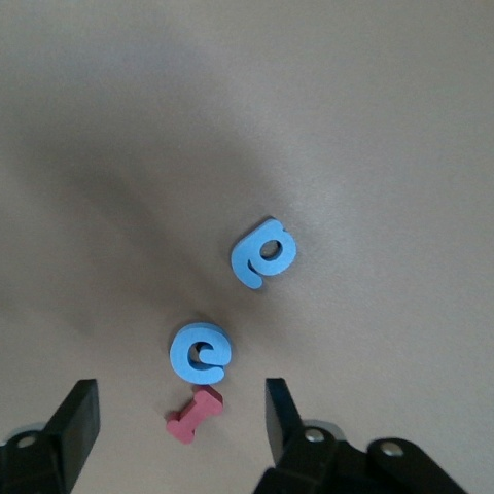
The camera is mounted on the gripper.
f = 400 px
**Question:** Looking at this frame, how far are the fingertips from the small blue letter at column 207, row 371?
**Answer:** Roughly 4.5cm.

